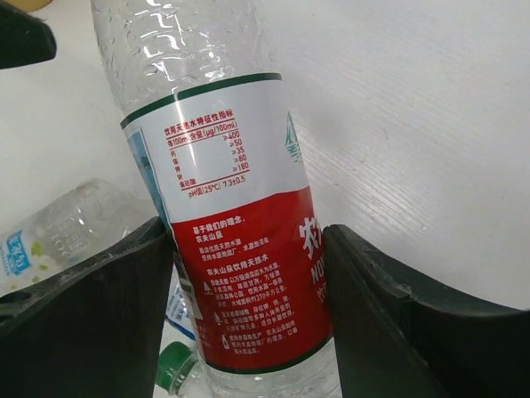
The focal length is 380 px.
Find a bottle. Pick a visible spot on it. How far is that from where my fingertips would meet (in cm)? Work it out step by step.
Where the fingertips would meet: pixel (249, 230), depth ~ 14.9 cm
Bottle: pixel (194, 77), depth ~ 11.2 cm
Ahead = object depth - fingertip depth = 11.2 - 14.9 = -3.7 cm
Right of the fingertips ~ -1.5 cm
Down from the fingertips ~ -4.9 cm
Total distance = sqrt(ahead**2 + right**2 + down**2) = sqrt((-3.7)**2 + (-1.5)**2 + (-4.9)**2) = 6.3 cm
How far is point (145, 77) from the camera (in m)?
0.115
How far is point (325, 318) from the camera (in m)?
0.124
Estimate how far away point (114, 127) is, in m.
0.367
